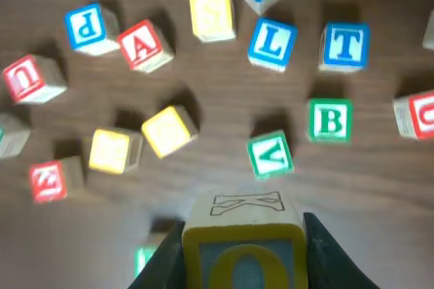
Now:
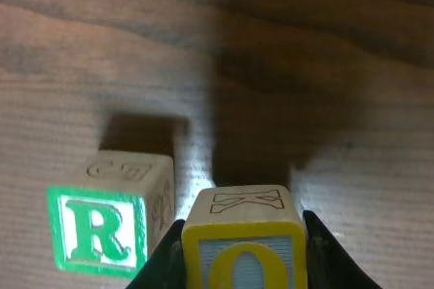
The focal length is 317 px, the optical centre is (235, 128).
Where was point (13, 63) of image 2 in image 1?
[116, 199]
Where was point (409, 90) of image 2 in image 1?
hidden
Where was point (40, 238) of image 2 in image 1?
[120, 276]
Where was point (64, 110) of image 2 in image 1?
[136, 217]
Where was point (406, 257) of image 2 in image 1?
hidden
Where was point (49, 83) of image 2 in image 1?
[130, 206]
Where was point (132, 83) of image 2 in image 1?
[164, 205]
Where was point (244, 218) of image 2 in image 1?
moved
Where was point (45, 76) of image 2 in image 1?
[129, 203]
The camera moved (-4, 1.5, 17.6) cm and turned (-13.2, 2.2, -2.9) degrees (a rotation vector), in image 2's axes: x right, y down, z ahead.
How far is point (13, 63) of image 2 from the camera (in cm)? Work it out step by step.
Match in image 1: (116, 199)
Lens distortion: small
Corrected for the turn = (116, 199) rotated by (13.2, -2.2, 2.9) degrees = (103, 119)
Shift in x = 103 - 13 = 90 px
Pixels from centre = 103 - 235 = -132 px
Depth = (focal length * move right - pixels from centre * move ahead) / shift = (317 * (-4) - (-132) * 17.6) / 90 = (-1268 - (-2323.2)) / 90 = 1055.2 / 90 = 11.7 cm
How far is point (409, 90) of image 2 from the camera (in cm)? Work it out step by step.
Match in image 1: hidden, so can't triangulate
Depth by eye ~ 10.2 cm
